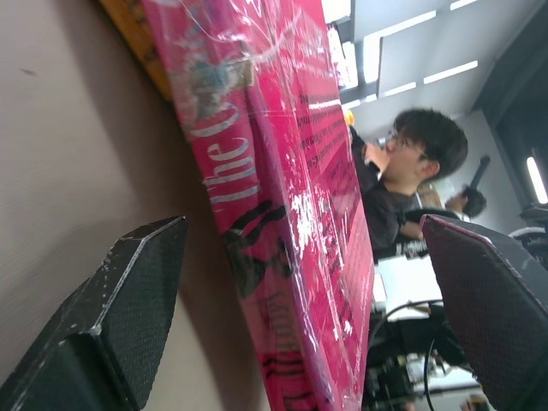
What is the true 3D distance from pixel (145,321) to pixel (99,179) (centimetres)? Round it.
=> roughly 4 centimetres
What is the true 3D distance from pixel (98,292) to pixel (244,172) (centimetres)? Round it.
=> roughly 4 centimetres
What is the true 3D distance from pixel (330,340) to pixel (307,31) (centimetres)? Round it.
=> roughly 12 centimetres
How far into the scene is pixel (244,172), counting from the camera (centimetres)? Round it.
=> It's 8 centimetres away.
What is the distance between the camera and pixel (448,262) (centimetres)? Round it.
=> About 9 centimetres.
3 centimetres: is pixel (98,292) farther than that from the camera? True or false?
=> true
